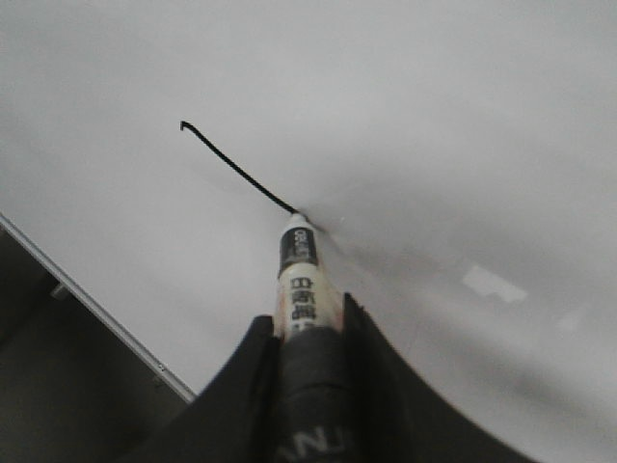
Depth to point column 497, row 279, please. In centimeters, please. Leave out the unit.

16.0

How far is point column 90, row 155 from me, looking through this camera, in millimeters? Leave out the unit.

298

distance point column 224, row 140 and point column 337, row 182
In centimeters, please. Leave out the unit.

6.2

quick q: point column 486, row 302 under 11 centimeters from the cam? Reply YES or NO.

NO

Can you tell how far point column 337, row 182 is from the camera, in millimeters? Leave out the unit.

185

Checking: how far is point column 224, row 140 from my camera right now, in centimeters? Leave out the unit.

21.5

